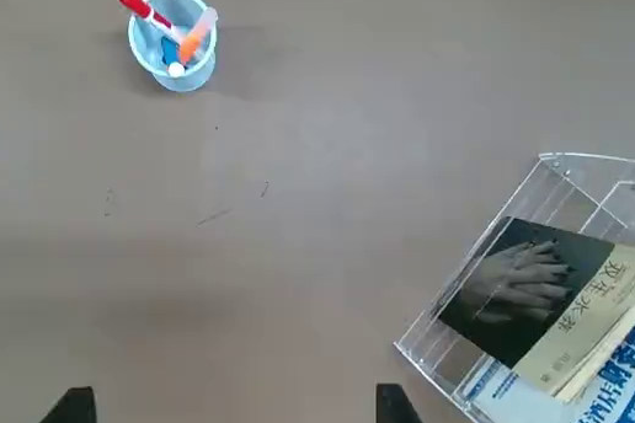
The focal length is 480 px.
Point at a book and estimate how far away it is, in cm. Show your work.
Pixel: (548, 299)
Edges: (502, 363), (592, 238)
Size in pixels = √((592 − 502)² + (363 − 238)²) = 154 px
Physical size ≈ 16.0 cm
Depth = focal length × physical size ÷ size in pixels = 480 × 16.0 ÷ 154 = 49.9 cm
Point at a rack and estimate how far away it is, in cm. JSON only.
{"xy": [602, 197], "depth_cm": 61.9}
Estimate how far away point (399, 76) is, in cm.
59.7
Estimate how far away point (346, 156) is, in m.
0.602
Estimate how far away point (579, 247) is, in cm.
49.5
